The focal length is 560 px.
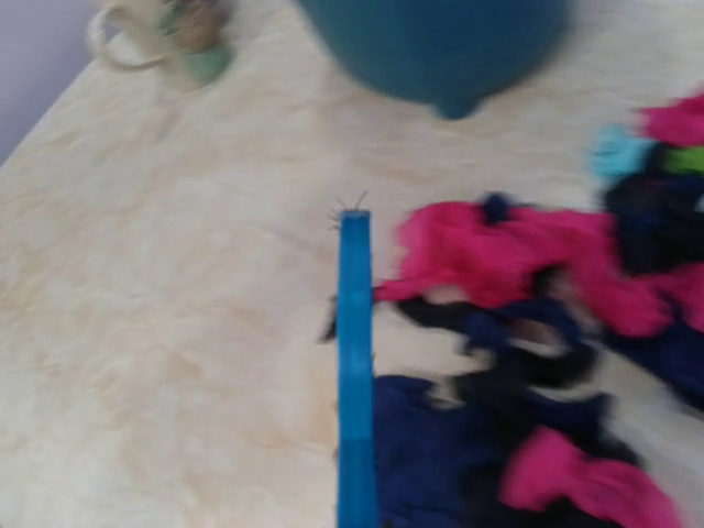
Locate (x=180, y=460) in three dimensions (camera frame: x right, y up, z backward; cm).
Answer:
(-10.4, -12.3, -33.4)

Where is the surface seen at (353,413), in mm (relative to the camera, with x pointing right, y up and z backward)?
(2, -34, -125)

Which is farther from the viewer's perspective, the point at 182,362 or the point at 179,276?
the point at 179,276

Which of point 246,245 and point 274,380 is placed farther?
point 246,245

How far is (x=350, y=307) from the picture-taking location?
129 millimetres

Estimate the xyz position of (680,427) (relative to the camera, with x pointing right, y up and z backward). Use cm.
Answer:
(16.4, -8.0, -24.6)

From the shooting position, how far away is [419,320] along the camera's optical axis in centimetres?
31.9

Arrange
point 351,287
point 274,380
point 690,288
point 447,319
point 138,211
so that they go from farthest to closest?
point 138,211, point 274,380, point 447,319, point 690,288, point 351,287

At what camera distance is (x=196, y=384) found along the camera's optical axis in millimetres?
359

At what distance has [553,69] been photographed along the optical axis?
38.9 cm

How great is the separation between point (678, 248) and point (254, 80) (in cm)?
39.1

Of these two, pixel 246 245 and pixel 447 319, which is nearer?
pixel 447 319

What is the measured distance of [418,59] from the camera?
34.3cm

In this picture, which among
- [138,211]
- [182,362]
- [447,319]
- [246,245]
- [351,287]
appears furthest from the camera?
[138,211]

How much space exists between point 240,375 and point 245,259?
8.9cm

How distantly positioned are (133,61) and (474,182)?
1.541ft

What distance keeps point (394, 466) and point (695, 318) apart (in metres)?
0.166

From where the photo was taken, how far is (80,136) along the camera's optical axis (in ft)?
1.895

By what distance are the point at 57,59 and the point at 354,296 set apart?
2.379ft

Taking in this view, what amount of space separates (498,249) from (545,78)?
18.2cm

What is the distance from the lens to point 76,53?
2.276 feet

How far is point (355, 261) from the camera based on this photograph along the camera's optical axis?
13.6 cm

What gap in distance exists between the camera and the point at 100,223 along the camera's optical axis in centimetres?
48.3
